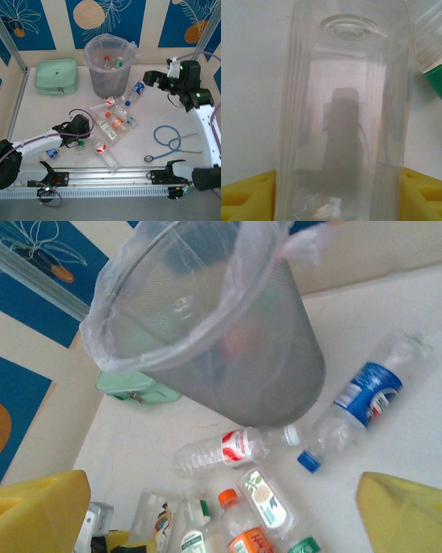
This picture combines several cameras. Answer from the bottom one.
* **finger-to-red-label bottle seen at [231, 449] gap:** 33.7 centimeters.
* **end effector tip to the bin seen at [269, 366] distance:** 24.0 centimeters.
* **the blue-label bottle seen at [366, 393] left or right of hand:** Right.
